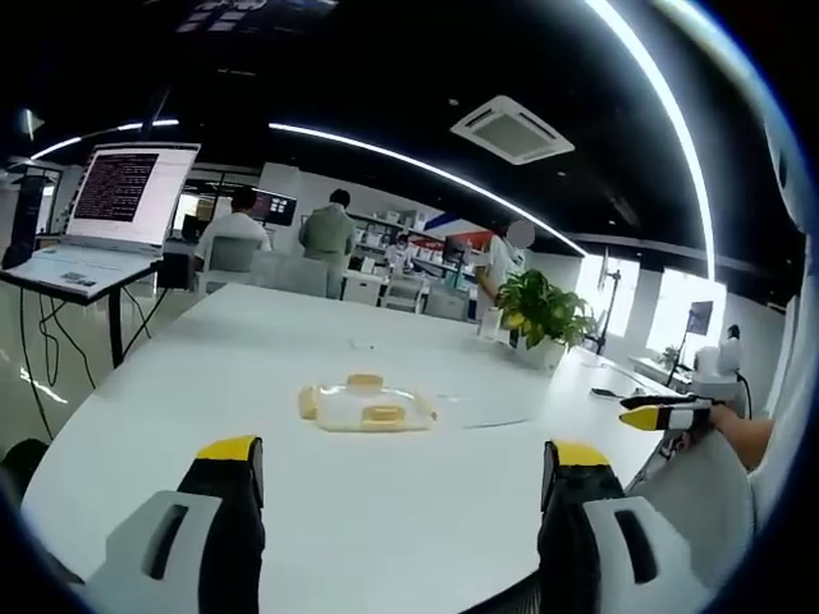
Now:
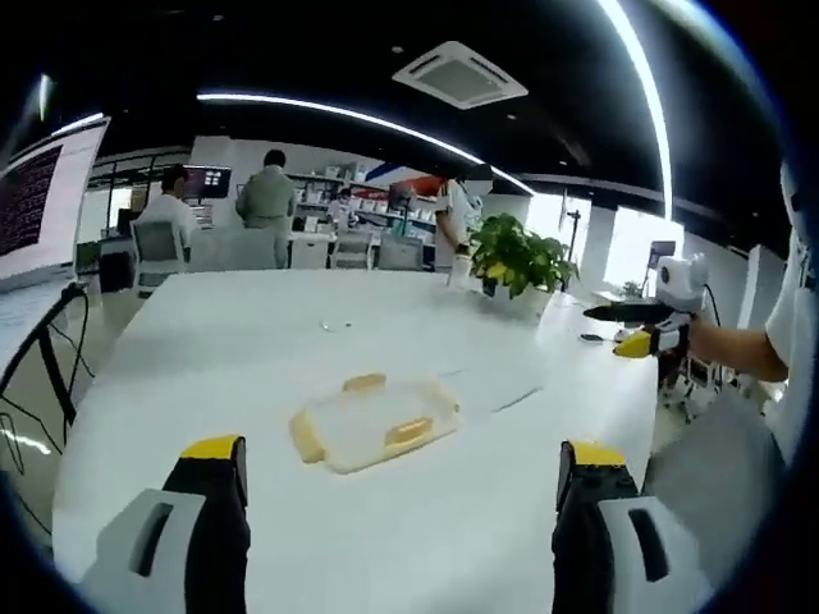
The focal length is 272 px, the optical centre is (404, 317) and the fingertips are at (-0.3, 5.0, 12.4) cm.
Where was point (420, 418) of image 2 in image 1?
[394, 406]
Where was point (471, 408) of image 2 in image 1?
[450, 422]
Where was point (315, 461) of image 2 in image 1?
[309, 418]
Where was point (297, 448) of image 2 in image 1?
[300, 409]
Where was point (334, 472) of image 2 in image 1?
[321, 429]
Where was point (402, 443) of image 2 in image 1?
[377, 421]
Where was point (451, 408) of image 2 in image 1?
[427, 413]
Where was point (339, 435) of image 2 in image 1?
[331, 406]
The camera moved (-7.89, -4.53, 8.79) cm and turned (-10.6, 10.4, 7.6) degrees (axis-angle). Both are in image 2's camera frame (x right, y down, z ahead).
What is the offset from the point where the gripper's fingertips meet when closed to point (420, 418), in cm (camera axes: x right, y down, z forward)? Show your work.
Same point in image 1: (394, 406)
Lens distortion: small
With the camera's turn undone = (394, 406) rotated by (10.6, -10.4, -7.6) degrees = (354, 358)
Parallax in x = 354 - 420 = -66 px
Pixels from centre = 354 - 404 = -50 px
Depth = (focal length · move right - pixels from centre · move ahead) / parallax = (272 · (-7.89) - (-50) · 8.79) / (-66) = (-2146.08 - (-439.5)) / (-66) = -1706.58 / (-66) = 25.9 cm
Right of the camera ≈ 1.6 cm
Down from the camera ≈ 10.2 cm
From the fingertips = (right, down, depth) - fingertips = (1.6, 10.2, 25.9) - (-0.3, 5.0, 12.4) = (1.9, 5.2, 13.5) cm
Between the fingers? no
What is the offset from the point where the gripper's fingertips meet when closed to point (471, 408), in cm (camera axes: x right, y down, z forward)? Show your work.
Same point in image 1: (450, 422)
Lens distortion: small
With the camera's turn undone = (450, 422) rotated by (10.6, -10.4, -7.6) degrees = (409, 363)
Parallax in x = 409 - 471 = -62 px
Pixels from centre = 409 - 404 = 5 px
Depth = (focal length · move right - pixels from centre · move ahead) / parallax = (272 · (-7.89) - 5 · 8.79) / (-62) = (-2146.08 - 43.95) / (-62) = -2190.03 / (-62) = 35.3 cm
Right of the camera ≈ 9.3 cm
Down from the camera ≈ 12.7 cm
From the fingertips = (right, down, depth) - fingertips = (9.3, 12.7, 35.3) - (-0.3, 5.0, 12.4) = (9.6, 7.7, 22.9) cm
Between the fingers? no
